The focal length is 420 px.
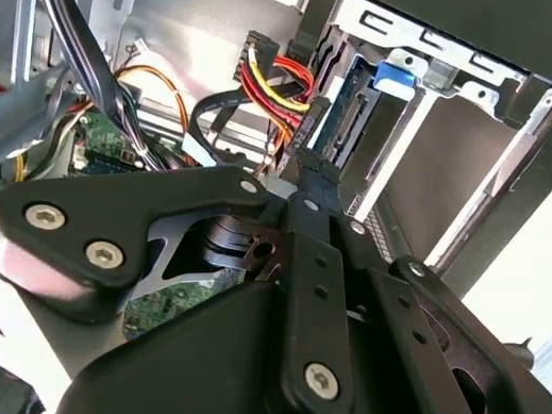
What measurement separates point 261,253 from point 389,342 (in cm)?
4.4

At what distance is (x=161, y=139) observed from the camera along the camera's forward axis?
34.4 cm

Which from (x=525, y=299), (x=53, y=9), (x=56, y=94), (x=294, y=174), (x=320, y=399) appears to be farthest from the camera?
(x=525, y=299)

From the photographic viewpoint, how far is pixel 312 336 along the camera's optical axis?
0.071 m

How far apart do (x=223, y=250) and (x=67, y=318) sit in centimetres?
4.8

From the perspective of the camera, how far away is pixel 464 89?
176mm

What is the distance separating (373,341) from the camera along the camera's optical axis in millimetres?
87

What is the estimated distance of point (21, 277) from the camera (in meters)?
0.068

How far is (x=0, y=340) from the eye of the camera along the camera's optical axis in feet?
0.245

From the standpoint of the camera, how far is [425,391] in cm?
7.0

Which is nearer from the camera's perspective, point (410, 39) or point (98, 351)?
point (98, 351)

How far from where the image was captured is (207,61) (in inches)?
12.70

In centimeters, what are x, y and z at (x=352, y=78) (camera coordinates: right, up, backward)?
(3.5, 5.9, -19.4)

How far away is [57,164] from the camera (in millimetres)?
355

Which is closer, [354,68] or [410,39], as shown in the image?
[410,39]

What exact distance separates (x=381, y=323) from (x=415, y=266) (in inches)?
1.47

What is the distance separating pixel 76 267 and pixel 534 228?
436 mm

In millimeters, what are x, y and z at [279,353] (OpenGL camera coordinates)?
(1, -23, -67)

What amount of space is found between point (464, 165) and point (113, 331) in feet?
0.733

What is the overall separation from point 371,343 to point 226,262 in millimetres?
43

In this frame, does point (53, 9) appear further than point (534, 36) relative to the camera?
Yes

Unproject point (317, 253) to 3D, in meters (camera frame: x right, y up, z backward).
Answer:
(0.009, -0.010, -0.094)

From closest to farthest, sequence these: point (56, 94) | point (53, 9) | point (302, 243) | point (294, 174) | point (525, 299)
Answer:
point (302, 243) → point (294, 174) → point (53, 9) → point (56, 94) → point (525, 299)
